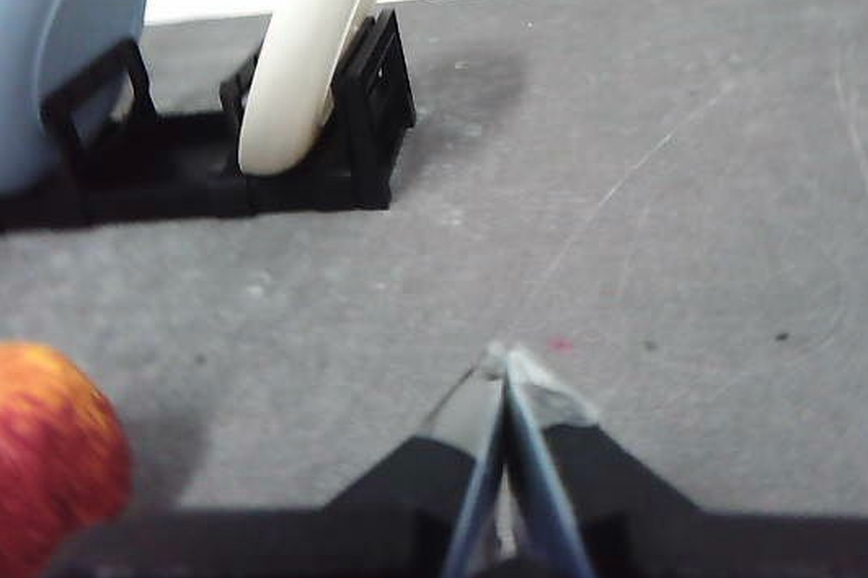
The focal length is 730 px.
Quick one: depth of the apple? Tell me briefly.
About 22.6 cm.

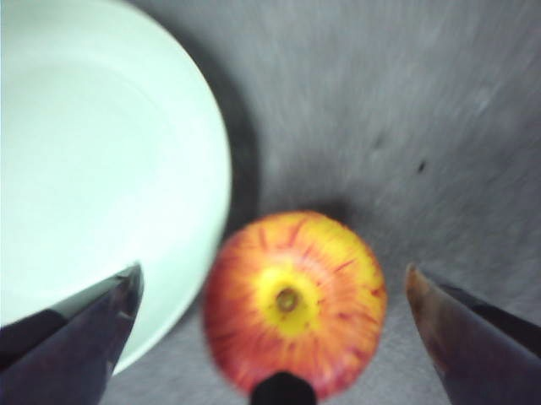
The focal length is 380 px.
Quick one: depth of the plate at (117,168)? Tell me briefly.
About 20.4 cm.

